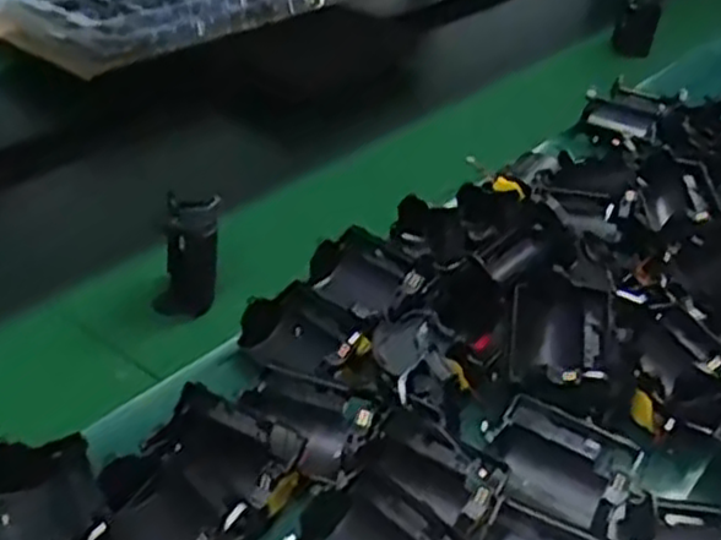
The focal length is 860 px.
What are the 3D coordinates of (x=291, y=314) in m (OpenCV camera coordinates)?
(-0.042, 0.027, 0.527)

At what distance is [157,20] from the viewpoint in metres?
0.88

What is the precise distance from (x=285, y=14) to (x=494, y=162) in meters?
0.31

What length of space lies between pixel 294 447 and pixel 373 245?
0.18 meters

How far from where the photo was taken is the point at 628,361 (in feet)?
1.56

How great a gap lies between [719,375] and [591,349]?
73mm

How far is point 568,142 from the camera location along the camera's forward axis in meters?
0.82

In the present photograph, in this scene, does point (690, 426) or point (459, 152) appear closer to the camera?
point (690, 426)

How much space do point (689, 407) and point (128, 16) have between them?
26.07 inches

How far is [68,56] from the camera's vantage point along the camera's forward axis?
83.3 centimetres

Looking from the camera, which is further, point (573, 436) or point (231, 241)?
point (231, 241)

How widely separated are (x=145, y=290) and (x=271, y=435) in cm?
20.8

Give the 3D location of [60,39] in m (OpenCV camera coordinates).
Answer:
(-0.285, -0.219, 0.822)

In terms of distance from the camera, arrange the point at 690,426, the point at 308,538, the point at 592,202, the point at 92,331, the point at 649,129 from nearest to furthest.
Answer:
the point at 308,538 → the point at 690,426 → the point at 92,331 → the point at 592,202 → the point at 649,129

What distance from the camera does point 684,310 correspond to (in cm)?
54.3

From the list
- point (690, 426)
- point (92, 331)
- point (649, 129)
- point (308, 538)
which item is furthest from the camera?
point (649, 129)

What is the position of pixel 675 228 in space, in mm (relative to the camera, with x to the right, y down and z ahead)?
(227, -30, 616)

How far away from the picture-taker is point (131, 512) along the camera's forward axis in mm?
414

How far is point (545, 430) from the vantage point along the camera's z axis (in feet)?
1.52

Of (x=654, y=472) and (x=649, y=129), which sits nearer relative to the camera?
(x=654, y=472)

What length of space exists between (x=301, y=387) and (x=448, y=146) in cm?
45.6

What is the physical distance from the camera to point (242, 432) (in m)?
0.43

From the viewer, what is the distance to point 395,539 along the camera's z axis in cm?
41.0
